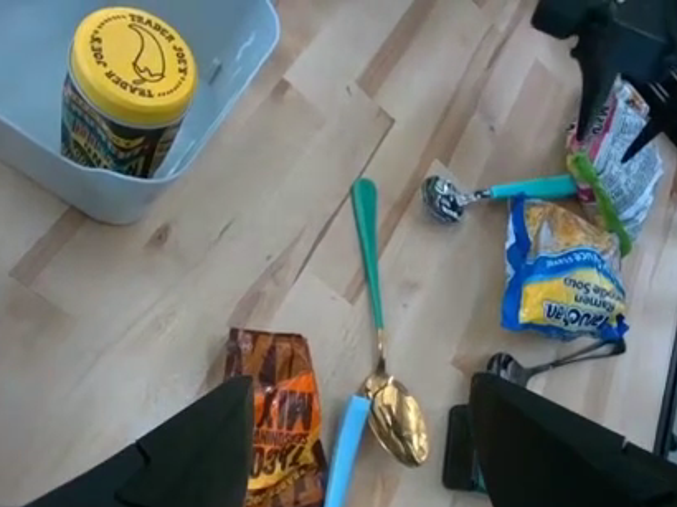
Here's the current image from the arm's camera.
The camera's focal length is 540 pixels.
Operator: Sorting by position in the frame with the highest in the image listed first, which of the yellow-lidded jar or the brown snack packet near column 269, row 355 comes first? Answer in JSON.
Robot: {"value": "the yellow-lidded jar"}
Operator: Would the blue handle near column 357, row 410 need a longer hook than the yellow-lidded jar to pull it in to the camera? Answer in JSON.
Robot: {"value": "yes"}
Operator: If we want the brown snack packet near column 269, row 355 and the yellow-lidded jar less likely to touch, which way should the brown snack packet near column 269, row 355 be nudged sideways in the picture, right or left? Answer in JSON.
Robot: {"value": "right"}
Operator: Would `dist(the yellow-lidded jar) > dist(the blue handle)` evaluate to true, with dist measured from the camera? Answer in JSON.
Robot: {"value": "no"}
Operator: Would sliding the brown snack packet near column 269, row 355 leftward in the image start closing the horizontal gap to the yellow-lidded jar? Answer in JSON.
Robot: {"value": "yes"}
